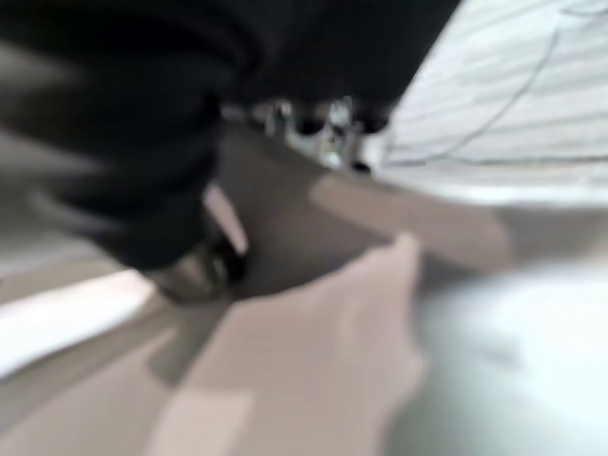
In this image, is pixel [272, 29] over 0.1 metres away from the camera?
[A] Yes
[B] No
[B] No
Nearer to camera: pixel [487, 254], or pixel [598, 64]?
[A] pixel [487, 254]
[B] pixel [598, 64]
[A] pixel [487, 254]
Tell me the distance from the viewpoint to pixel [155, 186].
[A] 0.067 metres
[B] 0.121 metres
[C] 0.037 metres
[A] 0.067 metres
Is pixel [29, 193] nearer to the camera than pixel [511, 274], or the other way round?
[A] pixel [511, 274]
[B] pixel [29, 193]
[B] pixel [29, 193]
